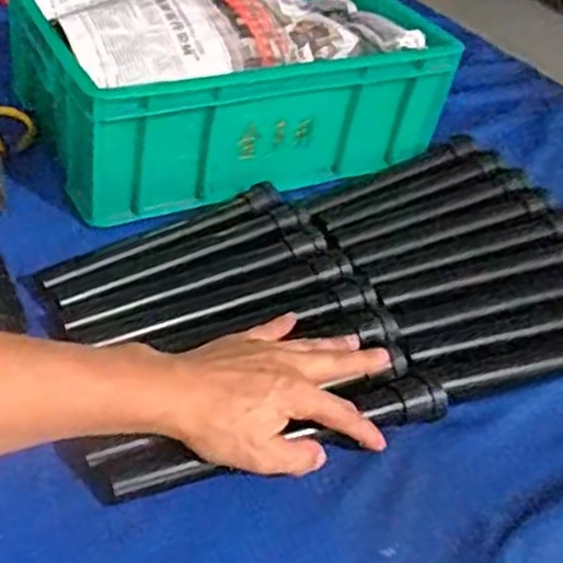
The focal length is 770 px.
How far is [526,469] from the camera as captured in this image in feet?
1.902

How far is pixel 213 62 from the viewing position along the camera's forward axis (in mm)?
689

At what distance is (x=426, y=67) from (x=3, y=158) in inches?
16.96

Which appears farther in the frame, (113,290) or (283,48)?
(283,48)

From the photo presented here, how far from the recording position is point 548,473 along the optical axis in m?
0.581

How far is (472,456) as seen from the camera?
57.7cm

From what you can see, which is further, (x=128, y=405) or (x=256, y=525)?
(x=256, y=525)

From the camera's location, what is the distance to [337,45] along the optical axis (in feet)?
2.544

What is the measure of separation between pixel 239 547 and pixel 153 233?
284 mm

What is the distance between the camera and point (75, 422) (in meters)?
0.433

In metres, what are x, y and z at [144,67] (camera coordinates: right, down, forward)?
(-0.122, -0.192, 0.668)

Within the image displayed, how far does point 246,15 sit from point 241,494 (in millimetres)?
457

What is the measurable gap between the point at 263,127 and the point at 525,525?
381mm

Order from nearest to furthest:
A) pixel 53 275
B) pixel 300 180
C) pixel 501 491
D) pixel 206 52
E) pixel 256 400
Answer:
1. pixel 256 400
2. pixel 501 491
3. pixel 53 275
4. pixel 206 52
5. pixel 300 180

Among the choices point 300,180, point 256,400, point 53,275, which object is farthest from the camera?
point 300,180

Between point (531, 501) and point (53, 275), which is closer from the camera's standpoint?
point (531, 501)

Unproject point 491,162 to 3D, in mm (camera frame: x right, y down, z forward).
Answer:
(218, -127, 837)

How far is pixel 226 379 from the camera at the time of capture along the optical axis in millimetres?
497

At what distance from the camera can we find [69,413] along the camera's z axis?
0.427 m

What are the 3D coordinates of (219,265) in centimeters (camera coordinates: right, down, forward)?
(-5.3, -1.4, 65.6)

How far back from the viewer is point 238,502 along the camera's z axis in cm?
51.6

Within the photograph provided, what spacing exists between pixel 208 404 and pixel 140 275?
0.184 metres

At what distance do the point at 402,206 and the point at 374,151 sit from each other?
0.081 m
